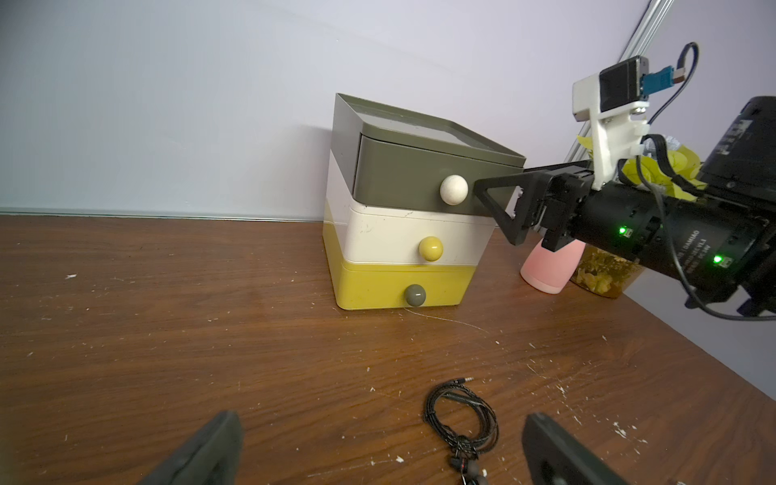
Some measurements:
In the wrist camera image, the vertical offset of the black motor housing at (688, 245) from the gripper's pointing line is 10 mm up.
To bring the tool in line with the black motor housing at (688, 245), nudge it right.
The forward offset of the black motor housing at (688, 245) from the gripper's fingertips along the gripper's pointing direction is 122 mm.
